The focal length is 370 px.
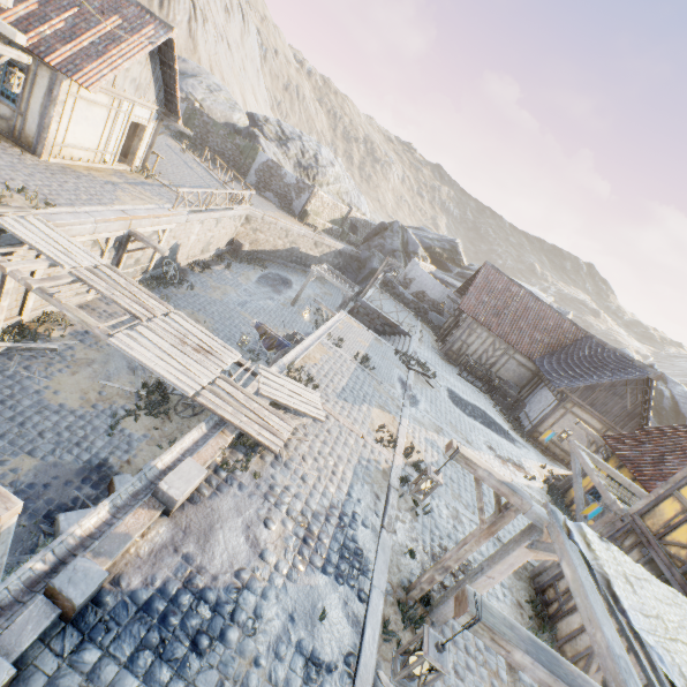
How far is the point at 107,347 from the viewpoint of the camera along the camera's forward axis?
12035mm

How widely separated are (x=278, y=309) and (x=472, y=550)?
18537 mm

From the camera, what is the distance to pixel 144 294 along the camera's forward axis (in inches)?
364

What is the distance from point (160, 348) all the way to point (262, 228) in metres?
21.1

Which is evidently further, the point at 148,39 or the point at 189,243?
the point at 189,243

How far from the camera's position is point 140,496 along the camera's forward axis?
5.42 metres

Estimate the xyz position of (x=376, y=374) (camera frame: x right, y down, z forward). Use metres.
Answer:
(1.30, 1.20, 14.69)

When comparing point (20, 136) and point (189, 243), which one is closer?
point (20, 136)

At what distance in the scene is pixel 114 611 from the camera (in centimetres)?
426

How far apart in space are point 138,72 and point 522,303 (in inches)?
901

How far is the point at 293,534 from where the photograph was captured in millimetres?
6513

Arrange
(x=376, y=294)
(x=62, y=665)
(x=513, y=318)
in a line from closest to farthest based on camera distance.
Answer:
(x=62, y=665), (x=513, y=318), (x=376, y=294)

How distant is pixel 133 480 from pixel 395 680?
432 cm

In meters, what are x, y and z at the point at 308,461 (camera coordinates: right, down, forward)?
(-0.79, 2.63, 8.24)

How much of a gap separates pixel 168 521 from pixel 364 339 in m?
12.7

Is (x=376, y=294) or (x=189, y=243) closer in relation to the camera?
(x=189, y=243)

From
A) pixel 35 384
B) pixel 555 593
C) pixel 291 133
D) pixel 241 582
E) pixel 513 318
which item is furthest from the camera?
pixel 291 133

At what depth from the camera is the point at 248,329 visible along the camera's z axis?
61.1ft

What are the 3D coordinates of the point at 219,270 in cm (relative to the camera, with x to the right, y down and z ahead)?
(-762, -451, 2241)

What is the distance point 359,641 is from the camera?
18.7 ft

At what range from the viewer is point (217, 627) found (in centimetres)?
474

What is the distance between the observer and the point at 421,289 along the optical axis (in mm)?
29033

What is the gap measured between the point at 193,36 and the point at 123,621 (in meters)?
67.7
